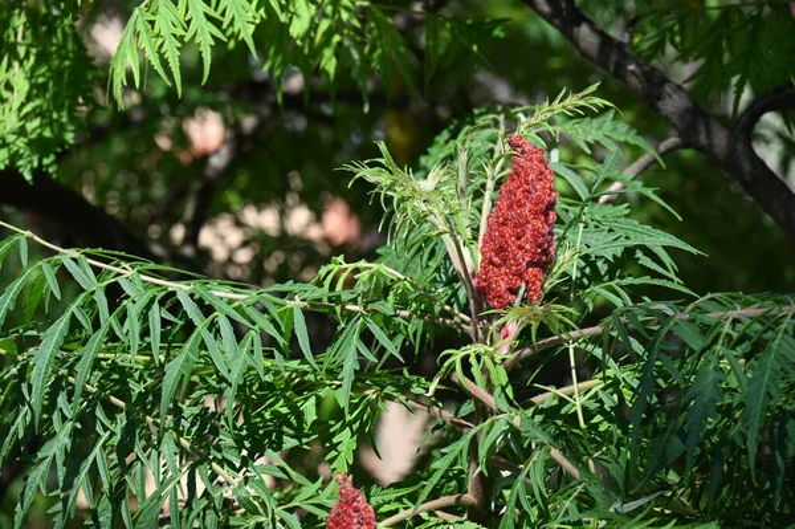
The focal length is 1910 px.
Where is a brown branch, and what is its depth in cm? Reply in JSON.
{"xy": [641, 166], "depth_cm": 221.7}
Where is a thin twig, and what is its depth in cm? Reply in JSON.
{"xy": [607, 329], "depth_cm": 147.5}
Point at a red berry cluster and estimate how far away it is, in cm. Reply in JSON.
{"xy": [520, 230], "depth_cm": 156.2}
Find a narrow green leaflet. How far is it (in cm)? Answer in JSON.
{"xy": [47, 361], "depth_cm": 148.4}
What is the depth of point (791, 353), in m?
1.373
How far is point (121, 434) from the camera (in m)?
1.541
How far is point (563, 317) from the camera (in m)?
1.539
